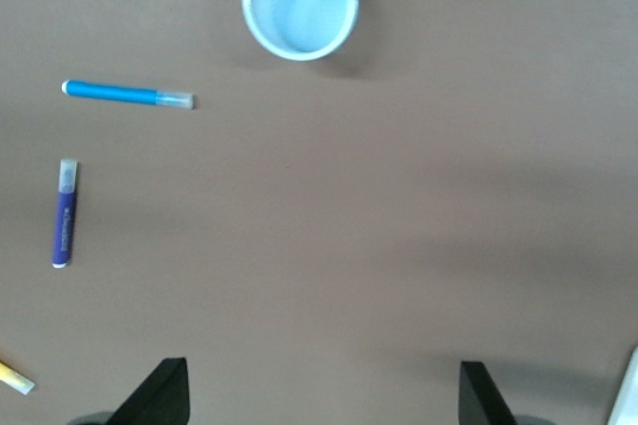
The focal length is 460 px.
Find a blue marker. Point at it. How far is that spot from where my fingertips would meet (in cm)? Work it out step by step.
Where the fingertips would meet: pixel (329, 371), depth ≈ 16.4 cm
Blue marker: pixel (75, 88), depth ≈ 47.2 cm
Ahead = object depth − fingertip depth = 47.2 − 16.4 = 30.8 cm
Right of the fingertips ≈ -28.4 cm
Down from the fingertips ≈ -17.9 cm
Distance = √(ahead² + right² + down²) = √(30.8² + (-28.4)² + (-17.9)²) = 45.6 cm
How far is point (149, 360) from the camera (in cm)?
58.6
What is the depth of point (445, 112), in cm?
48.2
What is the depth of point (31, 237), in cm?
53.5
